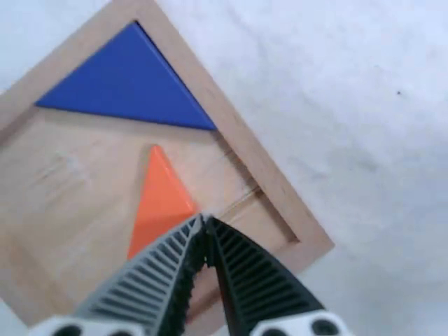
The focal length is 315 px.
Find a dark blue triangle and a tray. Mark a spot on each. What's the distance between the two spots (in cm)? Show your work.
Dark blue triangle: at (132, 83), depth ≈ 12.0 cm
Tray: at (245, 150), depth ≈ 12.4 cm
Difference across the image ≈ 5.0 cm
Depth difference = 12.4 − 12.0 = 0.4 cm
Total distance = √(difference across the image² + depth difference²) = √(5.0² + 0.4²) = 5.0 cm
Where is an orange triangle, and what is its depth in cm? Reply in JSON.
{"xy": [160, 203], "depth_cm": 12.6}
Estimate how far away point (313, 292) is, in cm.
13.2
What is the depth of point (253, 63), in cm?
12.1
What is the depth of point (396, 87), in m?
0.121
